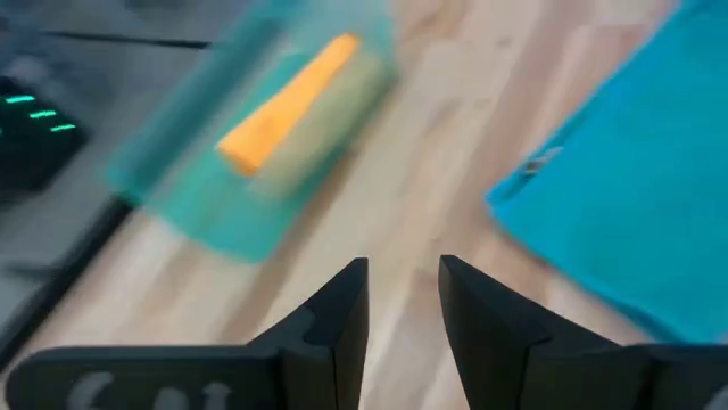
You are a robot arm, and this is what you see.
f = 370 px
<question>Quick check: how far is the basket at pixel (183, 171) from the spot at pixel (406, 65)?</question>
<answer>about 264 mm</answer>
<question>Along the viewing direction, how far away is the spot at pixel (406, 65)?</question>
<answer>about 373 mm</answer>
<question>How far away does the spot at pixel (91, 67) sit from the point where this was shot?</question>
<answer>about 2450 mm</answer>
